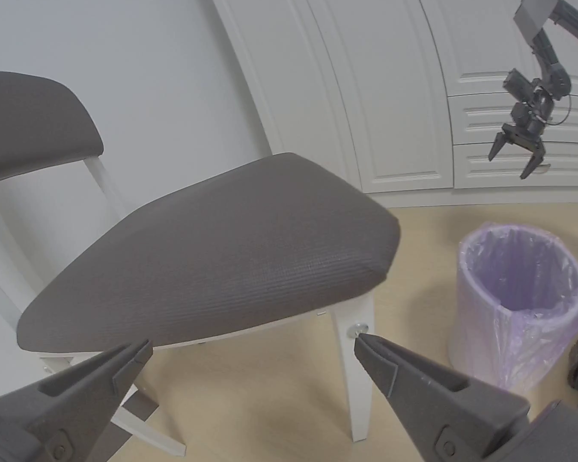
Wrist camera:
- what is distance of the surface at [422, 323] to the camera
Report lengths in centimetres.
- 49.2 centimetres.
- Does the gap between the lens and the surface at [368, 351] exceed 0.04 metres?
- Yes.
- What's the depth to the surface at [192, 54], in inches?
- 33.2 inches.
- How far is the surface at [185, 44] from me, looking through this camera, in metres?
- 0.797 metres.
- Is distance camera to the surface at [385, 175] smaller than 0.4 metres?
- No.
